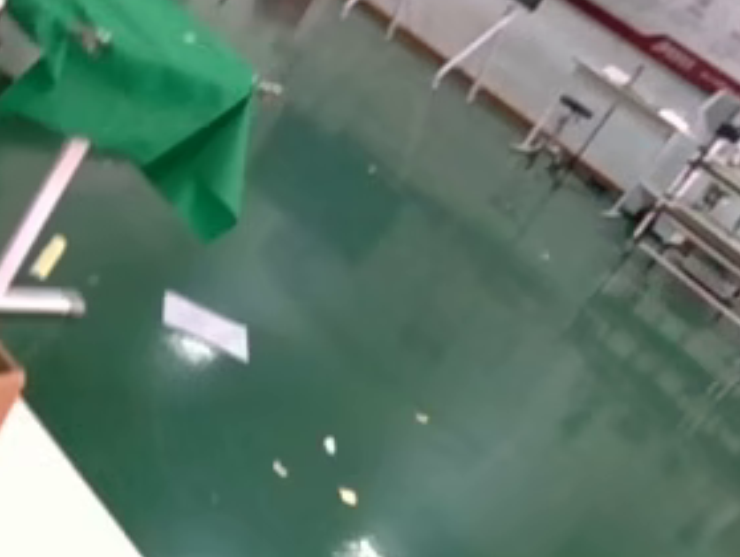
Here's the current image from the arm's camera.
Depth of the point at (102, 492) from the viewer?
A. 4.08 metres B. 0.93 metres C. 1.94 metres D. 8.55 metres
Answer: C
How far does the camera sit from the point at (250, 510)?
A. 3.75 metres B. 1.27 metres C. 2.18 metres
Answer: C
Work out how much farther the point at (356, 303) lies from the camera than the point at (438, 545) does.
A. 0.98 metres B. 1.85 metres
Answer: A
Checking: how far is the point at (80, 282) from my camera right now?
A. 2.55 metres B. 4.20 metres
Answer: A
Is the point at (372, 208) nearer to the camera than the point at (149, 144), or the other way round?
A. the point at (149, 144) B. the point at (372, 208)
Answer: A
